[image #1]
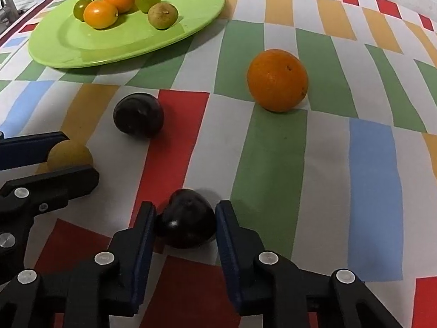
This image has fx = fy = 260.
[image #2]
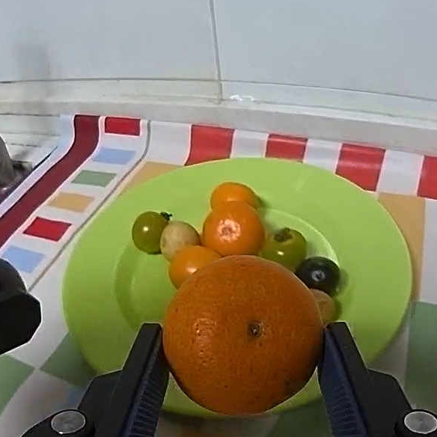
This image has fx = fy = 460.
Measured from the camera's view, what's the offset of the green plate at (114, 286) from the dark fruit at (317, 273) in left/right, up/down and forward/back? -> 4.9 inches to the left / 0.5 inches down / 0.9 inches forward
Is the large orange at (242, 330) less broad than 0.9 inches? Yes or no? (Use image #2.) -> no
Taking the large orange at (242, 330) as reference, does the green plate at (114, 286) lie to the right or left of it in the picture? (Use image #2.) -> left
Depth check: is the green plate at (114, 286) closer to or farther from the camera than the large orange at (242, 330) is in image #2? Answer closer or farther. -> farther
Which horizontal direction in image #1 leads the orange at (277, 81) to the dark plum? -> left
